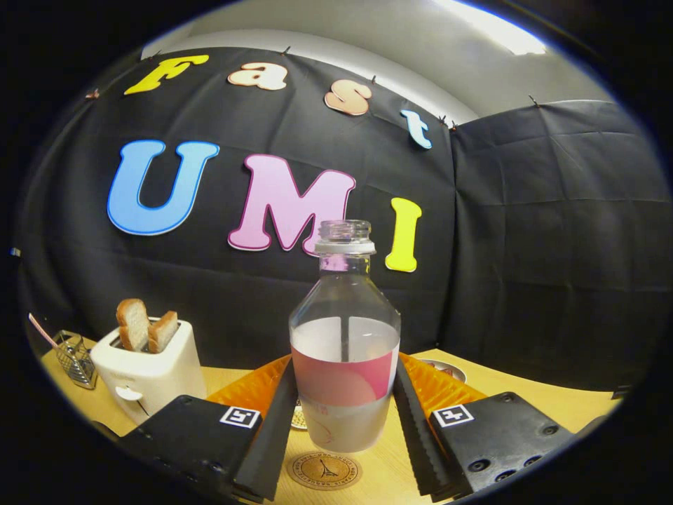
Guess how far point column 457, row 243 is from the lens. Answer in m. 1.050 meters.
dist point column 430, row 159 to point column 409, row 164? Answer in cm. 20.6 centimeters.
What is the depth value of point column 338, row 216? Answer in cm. 69.4 centimeters.
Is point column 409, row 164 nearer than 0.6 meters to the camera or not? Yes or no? No.
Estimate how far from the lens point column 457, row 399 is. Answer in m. 0.073 meters.
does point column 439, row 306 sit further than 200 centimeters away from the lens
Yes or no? No.
